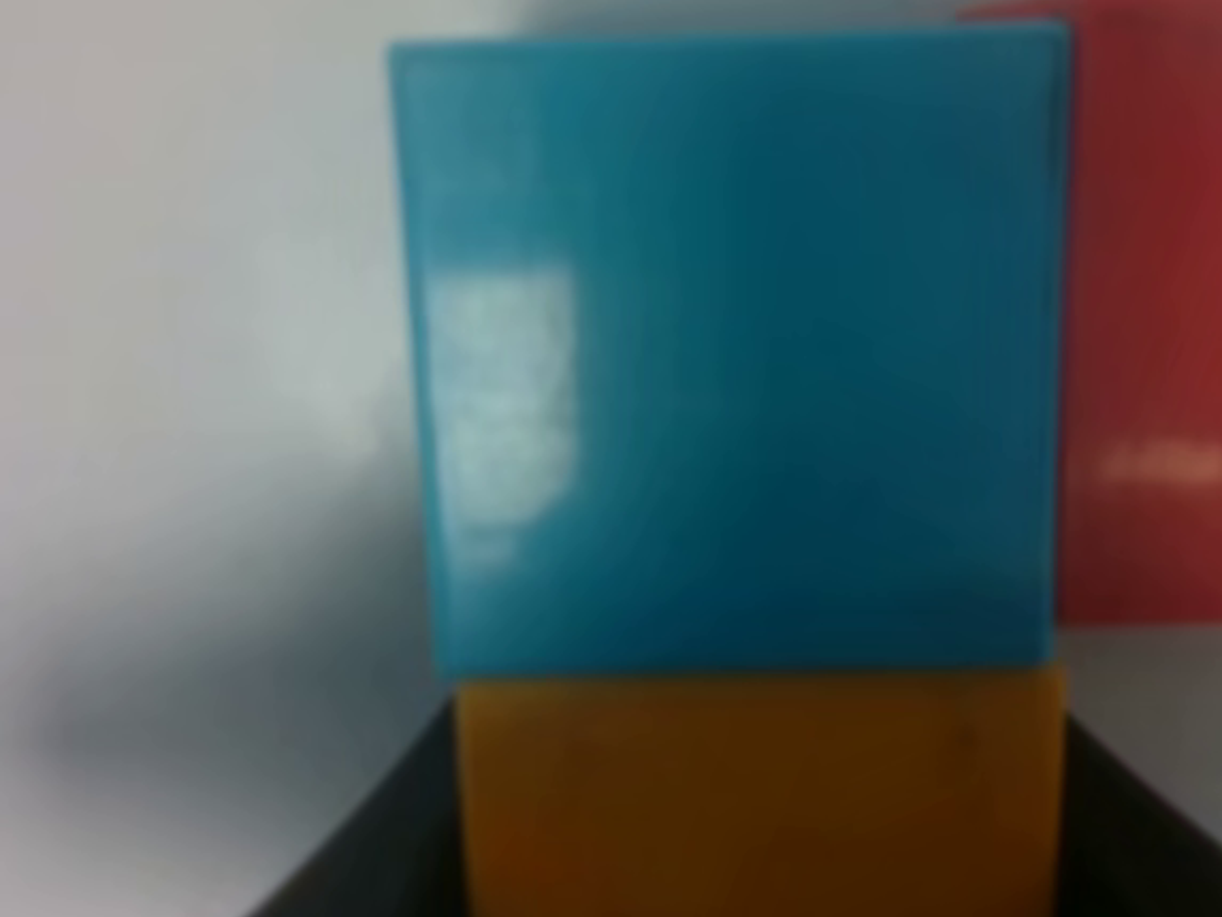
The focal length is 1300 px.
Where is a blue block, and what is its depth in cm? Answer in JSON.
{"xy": [726, 355], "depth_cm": 8.1}
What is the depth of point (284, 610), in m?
0.126
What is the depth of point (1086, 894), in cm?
10.2
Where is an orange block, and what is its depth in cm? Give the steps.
Position in the image: (758, 802)
Endpoints: (461, 796), (1058, 796)
Apparent size = 1058 − 461 = 597 px
True size ≈ 4.2 cm
Distance from the camera = focal length × true size ÷ apparent size = 1300 × 4.2 ÷ 597 = 9.1 cm
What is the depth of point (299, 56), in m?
0.115
